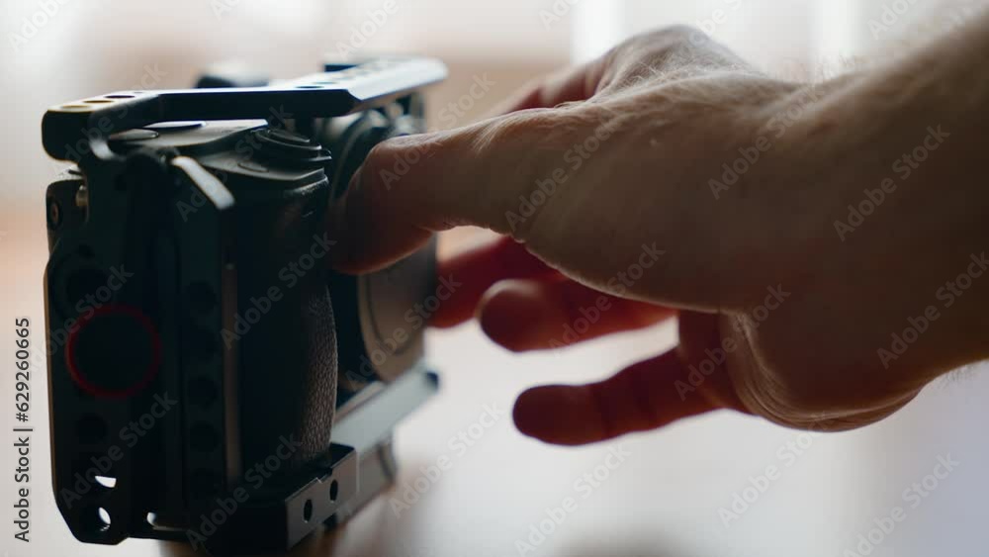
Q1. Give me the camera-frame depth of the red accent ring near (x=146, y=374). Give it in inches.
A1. about 14.8 in

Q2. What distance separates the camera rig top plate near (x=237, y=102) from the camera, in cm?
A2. about 40.5 cm

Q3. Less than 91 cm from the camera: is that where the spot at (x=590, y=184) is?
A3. yes

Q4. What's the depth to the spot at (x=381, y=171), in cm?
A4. about 41.7 cm

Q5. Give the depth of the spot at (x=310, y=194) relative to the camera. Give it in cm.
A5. about 39.8 cm

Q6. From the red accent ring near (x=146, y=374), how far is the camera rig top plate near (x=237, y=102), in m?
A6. about 0.073 m

